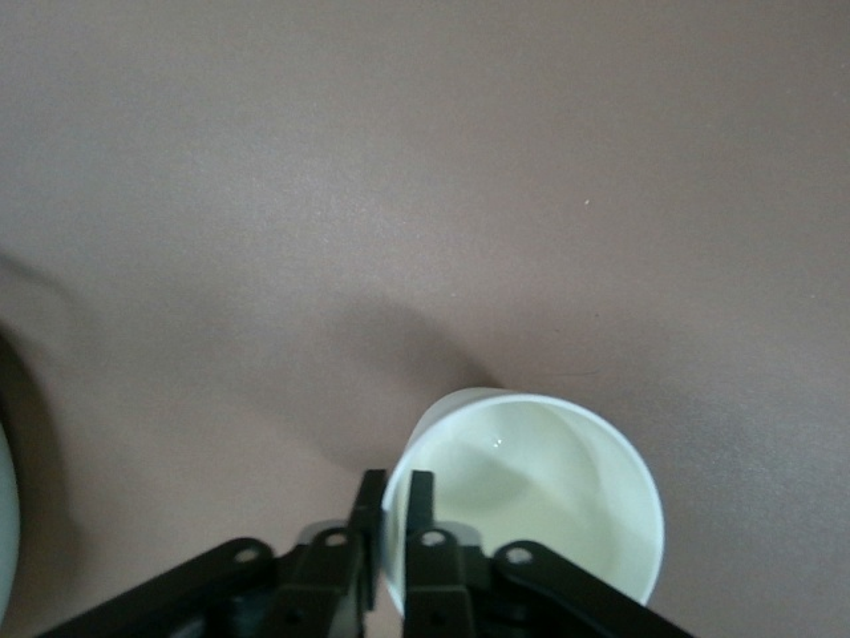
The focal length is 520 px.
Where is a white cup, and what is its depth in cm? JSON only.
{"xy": [526, 465], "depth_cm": 20.7}
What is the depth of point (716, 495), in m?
0.22
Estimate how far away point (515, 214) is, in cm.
21.8
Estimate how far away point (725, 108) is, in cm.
21.1
